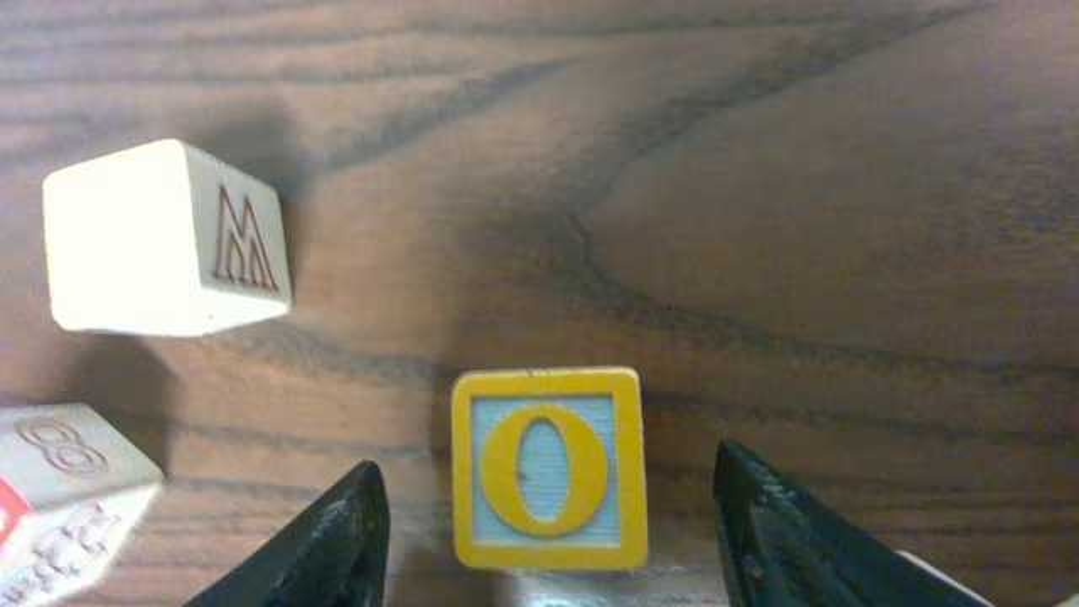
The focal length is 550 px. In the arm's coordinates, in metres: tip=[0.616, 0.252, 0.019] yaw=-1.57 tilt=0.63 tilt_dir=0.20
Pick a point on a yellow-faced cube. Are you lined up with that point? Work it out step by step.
Yellow-faced cube: pixel (548, 432)
Going straight down, the gripper lands at: (532, 501)
Offset right in the picture ≈ 0.005 m
Offset up in the picture ≈ 0.012 m
Picture right, in the arm's axes = (cos(yaw), sin(yaw)) = (cos(-1.57), sin(-1.57)) = (0.001, -1.000)
Picture up, in the arm's axes = (-sin(yaw), cos(yaw)) = (1.000, 0.001)
Move = offset right × picture right + offset up × picture up = 0.005 × (0.001, -1.000) + 0.012 × (1.000, 0.001) = (0.012, -0.005) m
New position = tip + move = (0.616, 0.252) + (0.012, -0.005) = (0.628, 0.247) m
Length of the move = √(0.012² + (-0.005)²) = 0.013 m
Lined up (within 0.02 m)? 0.013 < 0.02, so yes
